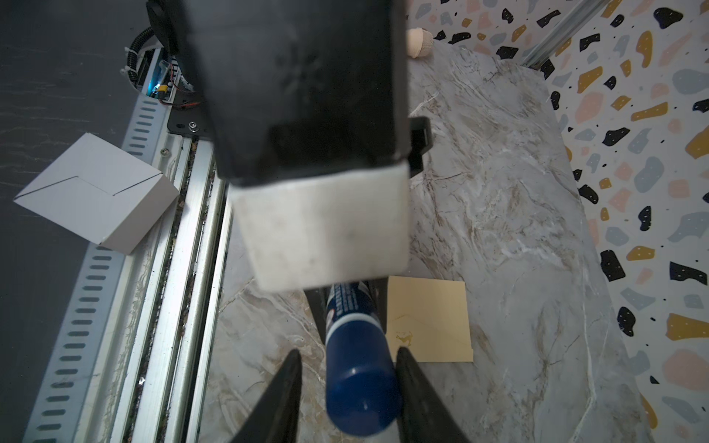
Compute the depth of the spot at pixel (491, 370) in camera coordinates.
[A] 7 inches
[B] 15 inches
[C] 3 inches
[B] 15 inches
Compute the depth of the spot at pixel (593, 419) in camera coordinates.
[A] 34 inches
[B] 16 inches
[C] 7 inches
[B] 16 inches
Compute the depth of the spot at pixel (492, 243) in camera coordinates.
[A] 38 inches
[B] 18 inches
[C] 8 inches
[B] 18 inches
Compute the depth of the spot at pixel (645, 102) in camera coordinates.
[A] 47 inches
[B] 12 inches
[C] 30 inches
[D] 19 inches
[D] 19 inches
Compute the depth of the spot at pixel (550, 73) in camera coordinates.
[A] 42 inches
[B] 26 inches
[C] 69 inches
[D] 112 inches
[B] 26 inches
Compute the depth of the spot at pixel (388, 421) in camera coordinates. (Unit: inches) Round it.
3 inches
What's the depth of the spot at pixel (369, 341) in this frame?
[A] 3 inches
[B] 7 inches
[A] 3 inches
